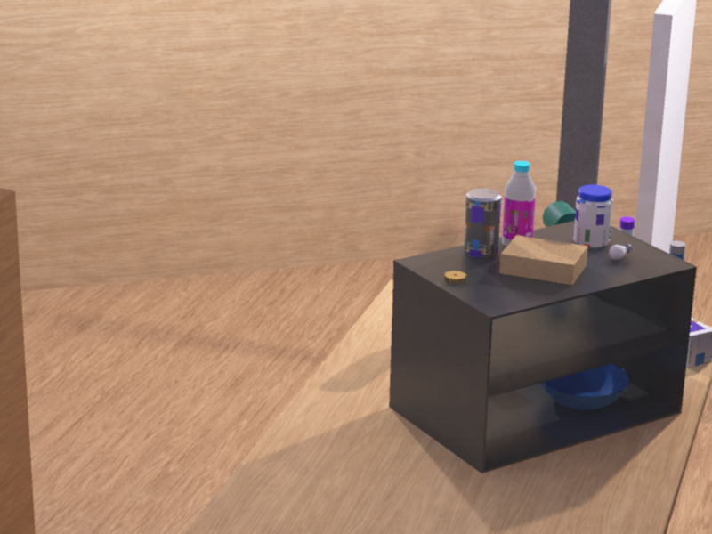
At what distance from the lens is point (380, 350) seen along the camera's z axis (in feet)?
11.560

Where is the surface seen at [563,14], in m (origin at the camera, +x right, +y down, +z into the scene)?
(0.708, -0.860, 5.718)

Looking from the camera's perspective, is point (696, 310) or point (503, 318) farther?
point (696, 310)

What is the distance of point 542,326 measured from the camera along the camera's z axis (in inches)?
128.70

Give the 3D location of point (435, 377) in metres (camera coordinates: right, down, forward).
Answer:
(0.148, 0.206, 3.114)

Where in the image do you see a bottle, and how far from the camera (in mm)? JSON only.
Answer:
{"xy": [519, 204], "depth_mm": 3200}

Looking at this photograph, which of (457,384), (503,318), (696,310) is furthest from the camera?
(696,310)

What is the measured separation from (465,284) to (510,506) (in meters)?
0.415

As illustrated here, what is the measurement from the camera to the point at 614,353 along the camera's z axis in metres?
3.158

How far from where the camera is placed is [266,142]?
5595mm

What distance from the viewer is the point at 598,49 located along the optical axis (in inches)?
177.35

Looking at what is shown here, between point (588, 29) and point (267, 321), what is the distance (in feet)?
4.907

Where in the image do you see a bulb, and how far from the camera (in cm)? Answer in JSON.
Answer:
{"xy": [619, 251], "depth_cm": 317.1}

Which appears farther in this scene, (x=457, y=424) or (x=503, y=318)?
(x=503, y=318)

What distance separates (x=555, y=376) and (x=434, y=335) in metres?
0.233

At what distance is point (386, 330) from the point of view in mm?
3617

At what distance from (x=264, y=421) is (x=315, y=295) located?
0.923 metres

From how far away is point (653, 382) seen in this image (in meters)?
3.328

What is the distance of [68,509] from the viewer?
4.255 m
